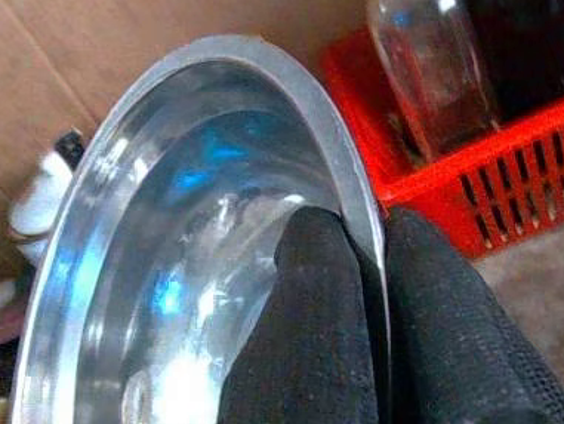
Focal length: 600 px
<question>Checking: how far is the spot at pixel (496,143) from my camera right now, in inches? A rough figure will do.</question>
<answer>11 inches or so.</answer>
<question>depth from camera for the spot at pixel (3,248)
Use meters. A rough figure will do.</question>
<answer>0.56 meters, roughly.</answer>
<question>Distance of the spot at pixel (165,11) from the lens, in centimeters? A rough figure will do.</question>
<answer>It's roughly 45 centimeters from the lens.</answer>
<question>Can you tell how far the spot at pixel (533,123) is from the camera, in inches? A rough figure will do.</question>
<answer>Estimated at 11 inches.</answer>
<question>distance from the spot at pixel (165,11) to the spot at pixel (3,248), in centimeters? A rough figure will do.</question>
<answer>27 centimeters or so.</answer>
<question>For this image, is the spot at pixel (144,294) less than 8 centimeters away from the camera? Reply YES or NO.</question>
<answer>NO</answer>
